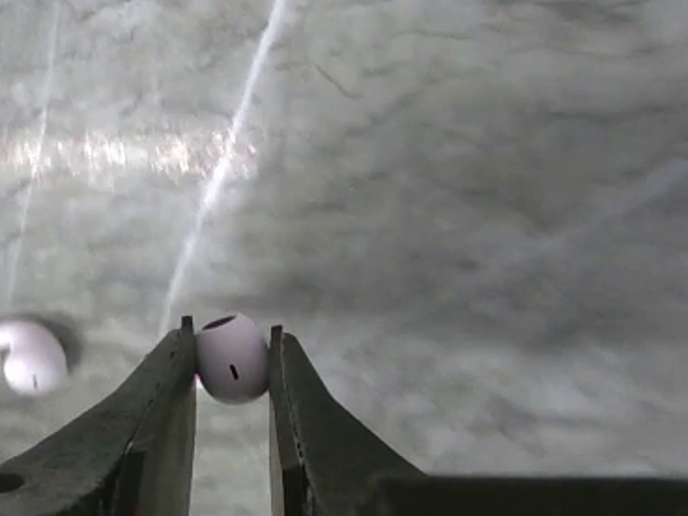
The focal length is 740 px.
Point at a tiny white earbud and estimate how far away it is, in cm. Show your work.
Pixel: (230, 346)
Edge pixels: (231, 315), (231, 402)
Size in pixels = 402 − 315 = 87 px
Real size ≈ 1.7 cm
Distance from the camera = focal length × real size / size in pixels = 740 × 1.7 / 87 = 14.5 cm
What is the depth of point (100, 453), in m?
0.085
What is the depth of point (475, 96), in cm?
14.2
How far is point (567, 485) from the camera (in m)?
0.034
